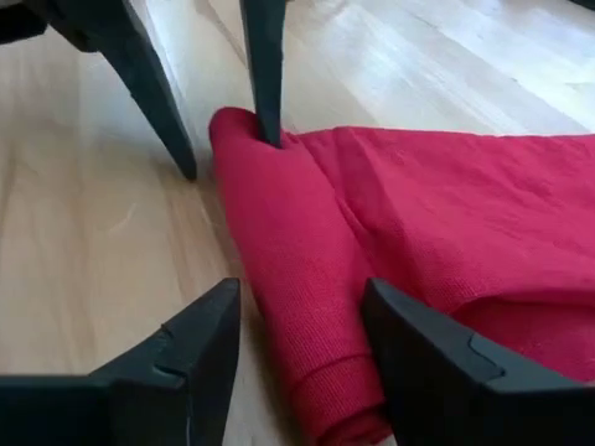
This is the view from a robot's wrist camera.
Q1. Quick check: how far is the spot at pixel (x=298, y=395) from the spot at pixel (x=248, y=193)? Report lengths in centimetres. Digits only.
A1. 6.3

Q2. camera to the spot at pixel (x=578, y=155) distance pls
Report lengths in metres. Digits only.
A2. 0.194

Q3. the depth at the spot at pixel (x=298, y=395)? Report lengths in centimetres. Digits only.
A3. 9.3

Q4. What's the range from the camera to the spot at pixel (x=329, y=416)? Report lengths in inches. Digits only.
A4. 3.4

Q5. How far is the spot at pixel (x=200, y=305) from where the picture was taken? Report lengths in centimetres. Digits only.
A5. 8.4

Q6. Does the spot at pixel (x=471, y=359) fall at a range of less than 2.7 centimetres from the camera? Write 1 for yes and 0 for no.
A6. 0

